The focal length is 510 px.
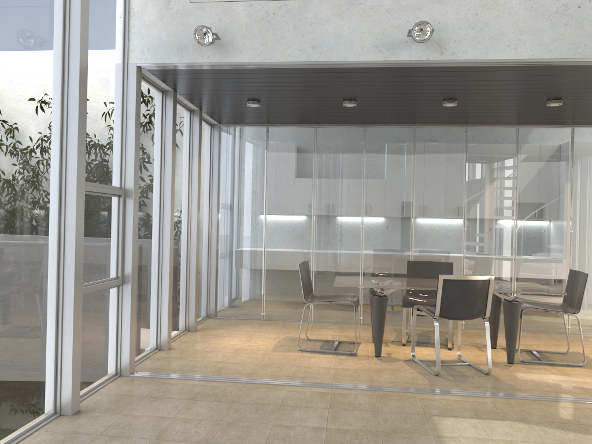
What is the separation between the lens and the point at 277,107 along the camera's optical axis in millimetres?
5962

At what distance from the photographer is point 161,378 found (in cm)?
437

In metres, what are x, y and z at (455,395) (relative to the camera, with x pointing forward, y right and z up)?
(4.12, 1.28, -1.39)

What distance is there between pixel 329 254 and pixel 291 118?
1889 millimetres

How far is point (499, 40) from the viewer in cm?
409

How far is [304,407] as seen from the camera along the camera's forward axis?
12.4ft

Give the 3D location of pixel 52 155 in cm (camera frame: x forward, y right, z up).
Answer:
(342, -163, 44)

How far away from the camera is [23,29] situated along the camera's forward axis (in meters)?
3.10

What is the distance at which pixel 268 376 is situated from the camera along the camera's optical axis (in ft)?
14.8

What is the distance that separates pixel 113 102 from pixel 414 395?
3433 mm

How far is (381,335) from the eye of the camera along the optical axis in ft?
17.2

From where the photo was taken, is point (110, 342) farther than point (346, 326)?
No

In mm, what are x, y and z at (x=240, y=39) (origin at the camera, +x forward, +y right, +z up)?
(4320, -465, 1537)

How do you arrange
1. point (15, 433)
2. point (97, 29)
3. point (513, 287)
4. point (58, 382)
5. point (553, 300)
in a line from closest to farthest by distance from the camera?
1. point (15, 433)
2. point (58, 382)
3. point (97, 29)
4. point (513, 287)
5. point (553, 300)

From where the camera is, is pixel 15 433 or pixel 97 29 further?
pixel 97 29

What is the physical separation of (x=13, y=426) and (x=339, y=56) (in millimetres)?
3506

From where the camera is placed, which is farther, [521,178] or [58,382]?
[521,178]

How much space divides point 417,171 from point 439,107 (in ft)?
4.17

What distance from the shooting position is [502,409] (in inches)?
151

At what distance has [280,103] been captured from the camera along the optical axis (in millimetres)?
5784

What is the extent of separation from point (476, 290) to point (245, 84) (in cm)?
292

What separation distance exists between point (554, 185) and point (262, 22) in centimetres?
449

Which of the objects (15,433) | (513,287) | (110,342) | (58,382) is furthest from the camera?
(513,287)
